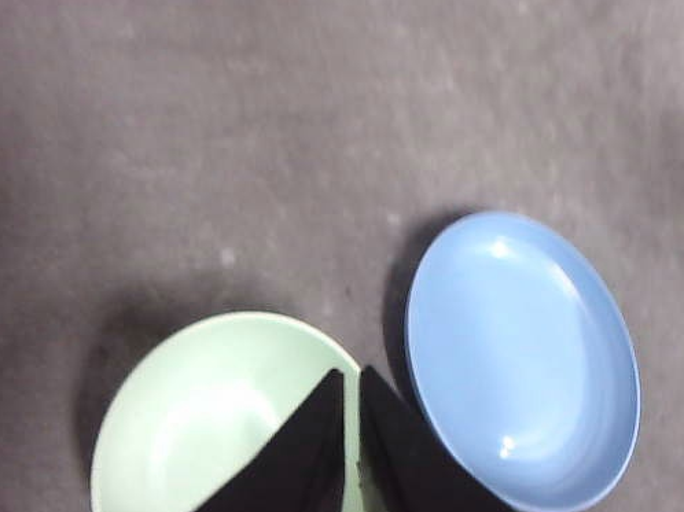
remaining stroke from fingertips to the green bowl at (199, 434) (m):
0.161
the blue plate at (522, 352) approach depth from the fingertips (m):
0.276
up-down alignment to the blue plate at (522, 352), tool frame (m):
0.157 down
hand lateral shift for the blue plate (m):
0.117 to the right
